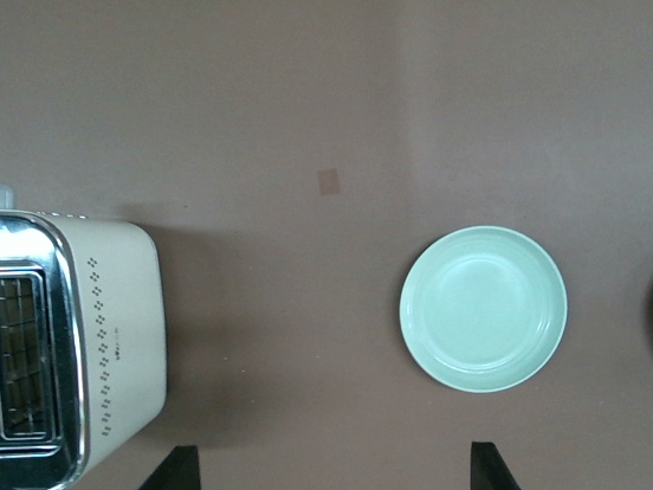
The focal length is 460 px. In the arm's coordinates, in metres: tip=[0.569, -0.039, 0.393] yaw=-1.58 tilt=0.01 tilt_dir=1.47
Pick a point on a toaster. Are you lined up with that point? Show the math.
Toaster: pixel (75, 334)
Where the gripper would land: (362, 302)
Error right in the picture ≈ -0.239 m
Error up in the picture ≈ 0.003 m
Picture right, in the arm's axes = (cos(yaw), sin(yaw)) = (cos(-1.58), sin(-1.58)) = (-0.009, -1.000)
Picture up, in the arm's axes = (-sin(yaw), cos(yaw)) = (1.000, -0.009)
Move = error right × picture right + error up × picture up = -0.239 × (-0.009, -1.000) + 0.003 × (1.000, -0.009) = (0.005, 0.239) m
New position = tip + move = (0.569, -0.039) + (0.005, 0.239) = (0.574, 0.200) m
Length of the move = √(0.005² + 0.239²) = 0.239 m
Lined up (within 0.02 m)? 0.239 ≥ 0.02, so no
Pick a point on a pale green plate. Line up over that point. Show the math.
Pale green plate: pixel (483, 300)
Where the gripper would land: (362, 302)
Error right in the picture ≈ 0.147 m
Error up in the picture ≈ 0.001 m
Picture right, in the arm's axes = (cos(yaw), sin(yaw)) = (cos(-1.58), sin(-1.58)) = (-0.009, -1.000)
Picture up, in the arm's axes = (-sin(yaw), cos(yaw)) = (1.000, -0.009)
Move = error right × picture right + error up × picture up = 0.147 × (-0.009, -1.000) + 0.001 × (1.000, -0.009) = (0.000, -0.147) m
New position = tip + move = (0.569, -0.039) + (0.000, -0.147) = (0.569, -0.186) m
Length of the move = √(0.000² + (-0.147)²) = 0.147 m
Lined up to begin with (within 0.02 m)? 0.147 ≥ 0.02, so no
